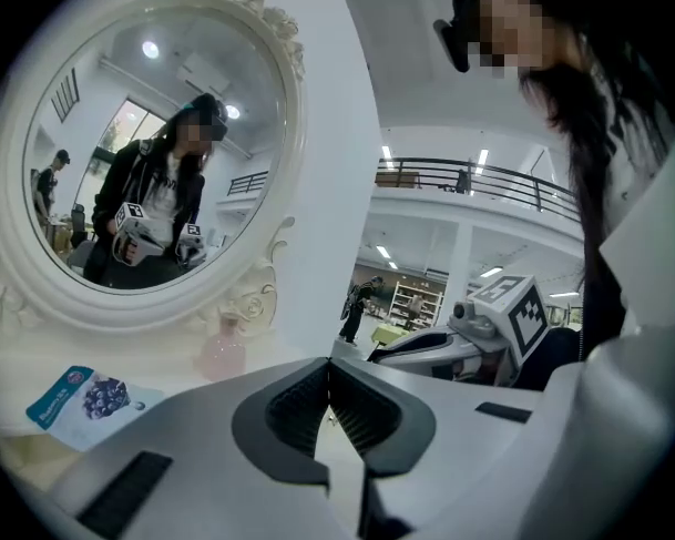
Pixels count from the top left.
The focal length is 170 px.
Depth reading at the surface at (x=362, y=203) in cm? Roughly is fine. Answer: about 86 centimetres
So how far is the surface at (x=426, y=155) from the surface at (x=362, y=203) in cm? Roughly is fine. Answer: about 419 centimetres
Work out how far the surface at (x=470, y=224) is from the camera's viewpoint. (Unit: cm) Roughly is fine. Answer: about 201 centimetres
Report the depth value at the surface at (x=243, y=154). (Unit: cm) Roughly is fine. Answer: about 28 centimetres
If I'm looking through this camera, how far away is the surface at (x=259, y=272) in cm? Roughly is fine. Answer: about 34 centimetres
